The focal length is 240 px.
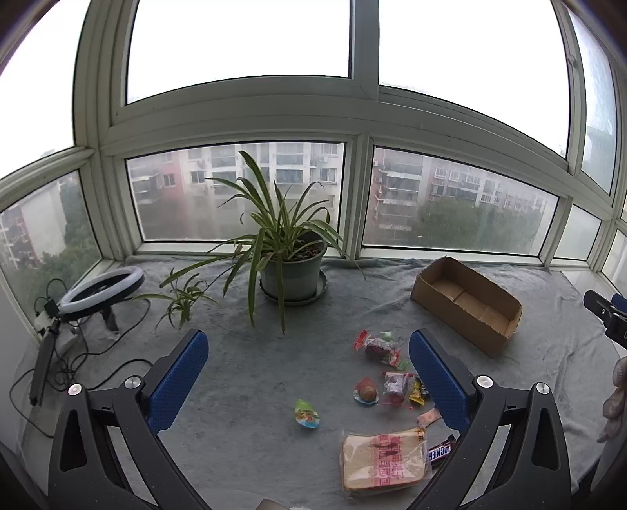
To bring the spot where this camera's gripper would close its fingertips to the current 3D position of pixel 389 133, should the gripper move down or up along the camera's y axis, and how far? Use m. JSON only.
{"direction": "up", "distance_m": 0.306}

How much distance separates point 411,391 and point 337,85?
0.58m

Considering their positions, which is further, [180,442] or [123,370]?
[123,370]

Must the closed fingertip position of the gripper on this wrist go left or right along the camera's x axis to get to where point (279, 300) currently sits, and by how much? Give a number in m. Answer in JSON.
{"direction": "left", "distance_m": 0.047}

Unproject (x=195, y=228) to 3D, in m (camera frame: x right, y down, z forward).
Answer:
(-0.331, -0.094, 0.646)

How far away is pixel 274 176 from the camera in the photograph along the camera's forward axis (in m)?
0.56

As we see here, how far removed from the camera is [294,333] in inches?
16.92

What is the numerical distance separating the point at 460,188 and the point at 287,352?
24.17 inches

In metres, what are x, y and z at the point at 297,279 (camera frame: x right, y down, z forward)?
(-0.021, 0.035, 0.456)

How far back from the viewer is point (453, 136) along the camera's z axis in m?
0.43

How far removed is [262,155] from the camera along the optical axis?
21.04 inches

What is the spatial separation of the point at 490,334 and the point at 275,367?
0.40m

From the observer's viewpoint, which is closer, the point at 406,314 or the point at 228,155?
the point at 406,314

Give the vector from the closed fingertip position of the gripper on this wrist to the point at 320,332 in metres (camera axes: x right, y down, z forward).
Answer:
(0.022, 0.097, 0.305)

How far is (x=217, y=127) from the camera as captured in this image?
0.43 m

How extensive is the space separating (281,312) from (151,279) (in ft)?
1.31

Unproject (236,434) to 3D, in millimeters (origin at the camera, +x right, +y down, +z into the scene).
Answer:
(-100, 241, 260)

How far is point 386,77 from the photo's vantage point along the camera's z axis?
426mm

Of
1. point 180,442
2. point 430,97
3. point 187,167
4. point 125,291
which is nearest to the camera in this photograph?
point 180,442

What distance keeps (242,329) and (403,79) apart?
0.67 meters

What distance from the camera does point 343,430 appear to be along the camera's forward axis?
0.901 ft

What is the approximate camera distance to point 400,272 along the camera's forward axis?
1.967ft

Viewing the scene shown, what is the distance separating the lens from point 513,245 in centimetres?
65.0

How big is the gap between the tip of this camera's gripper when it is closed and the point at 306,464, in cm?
25.0

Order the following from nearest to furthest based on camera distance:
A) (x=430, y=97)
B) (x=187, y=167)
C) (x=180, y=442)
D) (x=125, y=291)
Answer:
(x=180, y=442)
(x=125, y=291)
(x=430, y=97)
(x=187, y=167)

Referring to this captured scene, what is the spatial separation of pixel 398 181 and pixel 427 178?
0.09 meters

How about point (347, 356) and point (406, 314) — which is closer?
point (347, 356)
